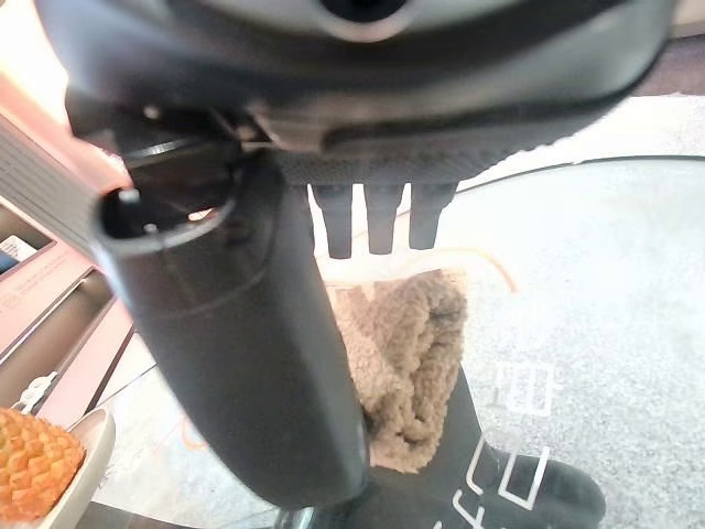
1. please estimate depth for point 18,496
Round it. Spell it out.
Thirty centimetres
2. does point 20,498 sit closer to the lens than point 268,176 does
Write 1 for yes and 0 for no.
0
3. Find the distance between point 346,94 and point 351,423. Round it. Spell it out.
Eight centimetres
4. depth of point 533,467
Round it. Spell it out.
Twelve centimetres
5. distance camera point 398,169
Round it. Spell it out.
Seven centimetres
